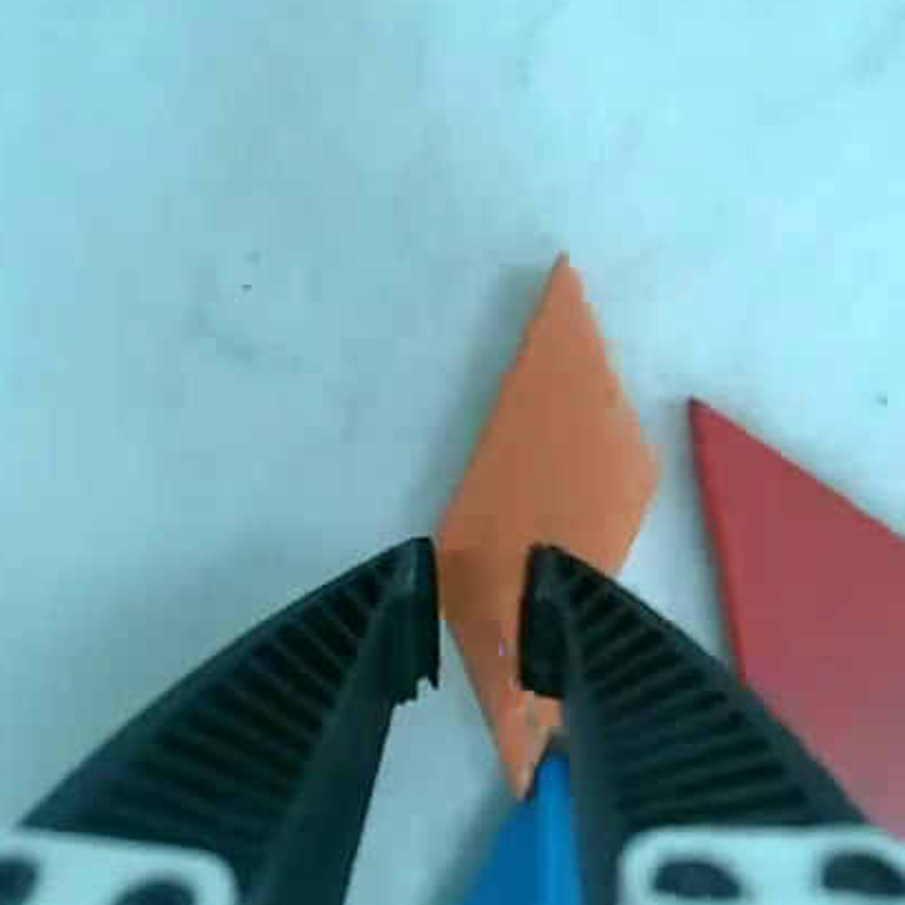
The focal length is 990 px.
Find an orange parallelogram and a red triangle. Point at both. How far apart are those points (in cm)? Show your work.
Orange parallelogram: pixel (552, 433), depth: about 14.6 cm
Red triangle: pixel (884, 652), depth: about 13.5 cm
Difference in the image plane: about 5.3 cm
Depth difference = 14.6 - 13.5 = 1.1 cm
Total distance = sqrt(difference in the image plane^2 + depth difference^2) = sqrt(5.3^2 + 1.1^2) = 5.4 cm
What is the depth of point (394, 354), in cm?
15.0
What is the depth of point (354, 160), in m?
0.149
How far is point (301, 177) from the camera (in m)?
0.150
